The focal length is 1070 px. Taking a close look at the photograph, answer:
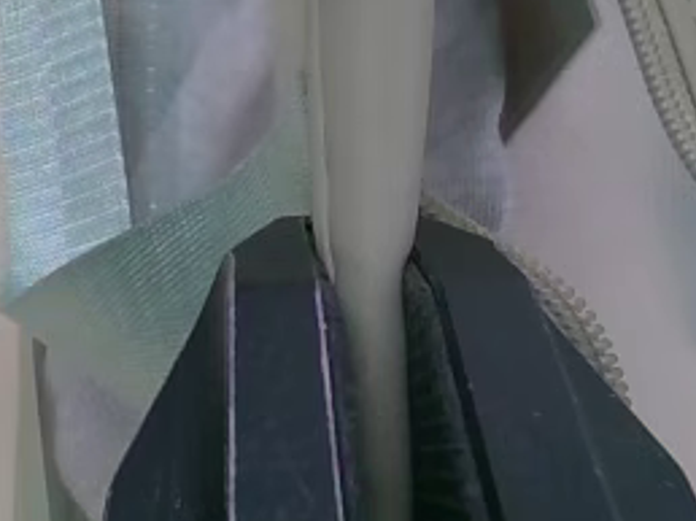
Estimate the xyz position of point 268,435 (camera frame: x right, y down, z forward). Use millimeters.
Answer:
(-5, 10, 65)

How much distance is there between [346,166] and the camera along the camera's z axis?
0.263 ft

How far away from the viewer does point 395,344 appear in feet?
0.25

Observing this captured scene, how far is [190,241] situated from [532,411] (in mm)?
51

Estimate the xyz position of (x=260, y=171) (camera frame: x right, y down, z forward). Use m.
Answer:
(-0.008, -0.008, 0.094)

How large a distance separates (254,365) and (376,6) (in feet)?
0.10

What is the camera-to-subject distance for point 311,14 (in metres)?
0.08

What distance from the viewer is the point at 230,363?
6.9 cm

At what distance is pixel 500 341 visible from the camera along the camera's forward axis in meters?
0.07

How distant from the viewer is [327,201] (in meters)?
0.08

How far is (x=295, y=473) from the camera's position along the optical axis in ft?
0.21

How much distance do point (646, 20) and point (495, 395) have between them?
1.91 inches

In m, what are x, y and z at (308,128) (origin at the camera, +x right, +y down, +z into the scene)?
(-0.003, -0.011, 0.086)

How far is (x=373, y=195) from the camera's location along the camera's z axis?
0.08 m

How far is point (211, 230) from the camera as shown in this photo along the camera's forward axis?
0.10 metres
